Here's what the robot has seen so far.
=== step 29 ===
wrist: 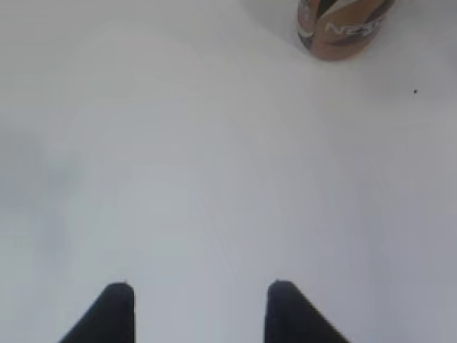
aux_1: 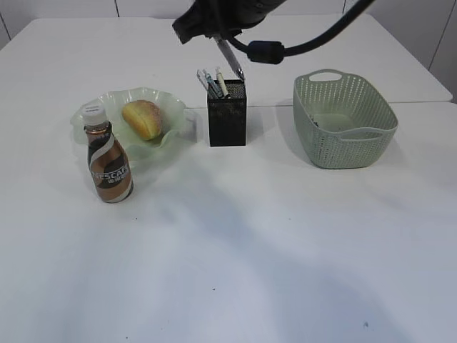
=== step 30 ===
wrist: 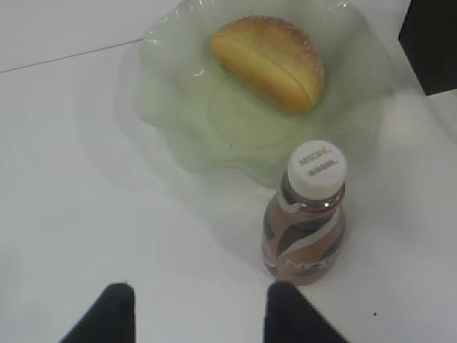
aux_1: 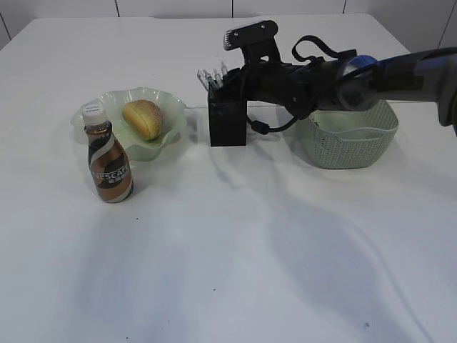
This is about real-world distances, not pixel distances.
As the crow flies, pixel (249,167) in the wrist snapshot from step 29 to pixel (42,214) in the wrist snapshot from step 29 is 16.0 cm.
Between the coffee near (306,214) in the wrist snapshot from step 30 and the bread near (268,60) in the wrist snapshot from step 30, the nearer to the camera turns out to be the coffee.
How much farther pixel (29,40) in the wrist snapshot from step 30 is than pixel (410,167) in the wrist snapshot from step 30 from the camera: 8.4 cm.
